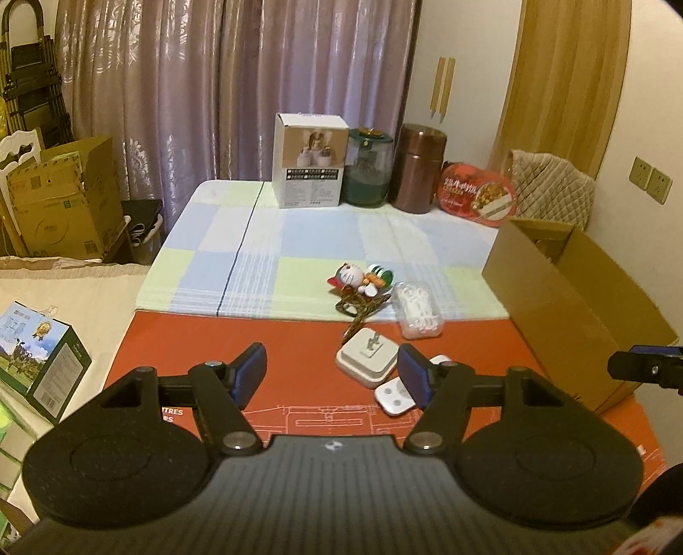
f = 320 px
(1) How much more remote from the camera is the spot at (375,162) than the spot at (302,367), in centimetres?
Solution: 28.2 cm
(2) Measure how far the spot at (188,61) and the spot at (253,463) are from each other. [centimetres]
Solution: 162.3 cm
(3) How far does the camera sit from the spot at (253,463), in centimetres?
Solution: 5.3 cm
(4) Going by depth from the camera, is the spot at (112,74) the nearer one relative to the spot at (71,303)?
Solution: No
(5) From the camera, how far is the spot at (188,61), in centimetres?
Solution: 113.2 cm
